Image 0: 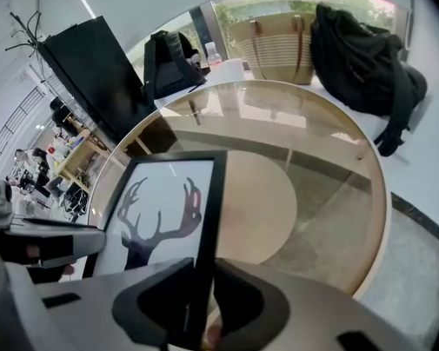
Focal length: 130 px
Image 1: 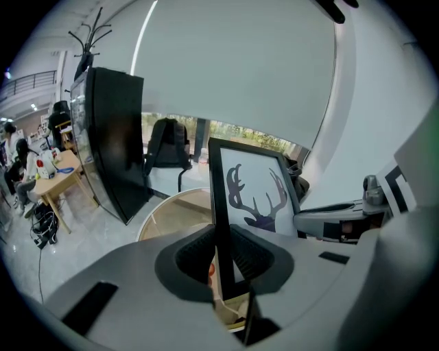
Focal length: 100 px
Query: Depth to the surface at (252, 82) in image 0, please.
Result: 37 cm.
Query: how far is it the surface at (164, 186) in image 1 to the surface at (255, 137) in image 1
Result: 103 cm.
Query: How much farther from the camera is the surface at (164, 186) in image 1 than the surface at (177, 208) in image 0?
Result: 72 cm.
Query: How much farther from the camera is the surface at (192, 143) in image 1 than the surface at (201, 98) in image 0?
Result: 49 cm.
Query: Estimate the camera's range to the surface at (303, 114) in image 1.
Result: 55 cm.
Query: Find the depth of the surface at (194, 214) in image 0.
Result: 12 cm.
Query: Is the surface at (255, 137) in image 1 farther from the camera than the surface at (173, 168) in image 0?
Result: Yep.
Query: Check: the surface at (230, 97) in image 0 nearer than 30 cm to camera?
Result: Nope.
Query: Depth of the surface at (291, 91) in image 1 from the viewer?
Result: 50 cm.
